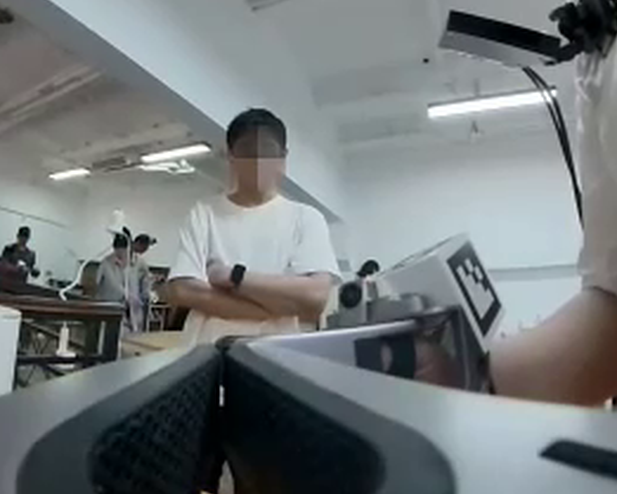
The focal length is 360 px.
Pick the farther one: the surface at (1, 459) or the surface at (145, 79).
the surface at (145, 79)
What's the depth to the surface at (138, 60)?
1.44 m
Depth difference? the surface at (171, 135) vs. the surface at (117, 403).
4.27 m
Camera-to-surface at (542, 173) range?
4.01 m
